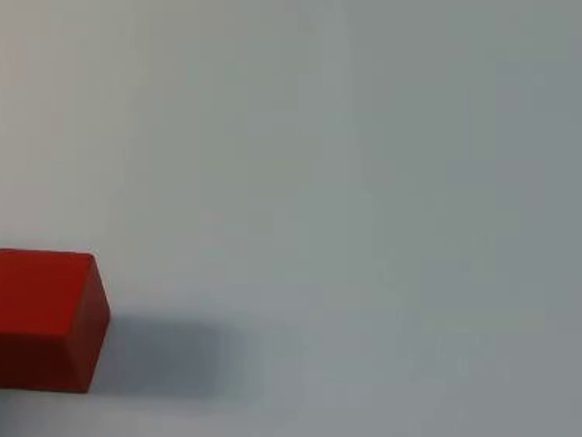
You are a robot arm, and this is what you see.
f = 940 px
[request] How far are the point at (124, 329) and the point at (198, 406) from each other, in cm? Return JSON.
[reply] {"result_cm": 6.3}
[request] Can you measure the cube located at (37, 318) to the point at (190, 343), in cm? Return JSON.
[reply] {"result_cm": 8.1}
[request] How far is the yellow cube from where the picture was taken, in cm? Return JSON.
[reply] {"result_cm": null}
